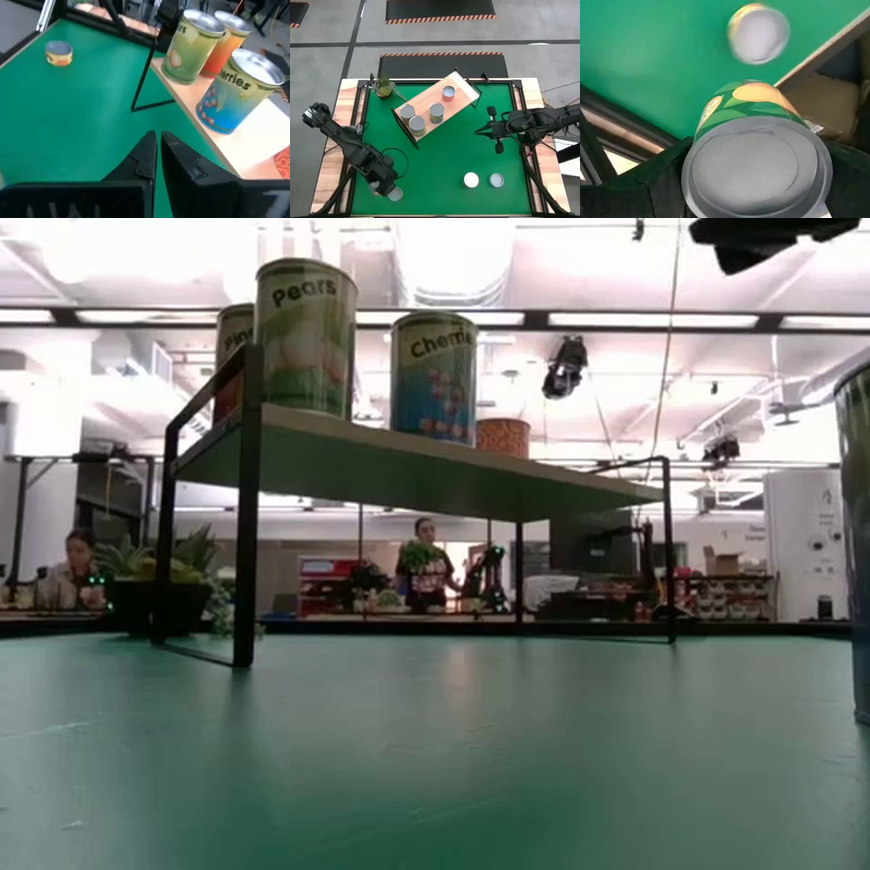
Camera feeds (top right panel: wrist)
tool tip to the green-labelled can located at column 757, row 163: 2.5 cm
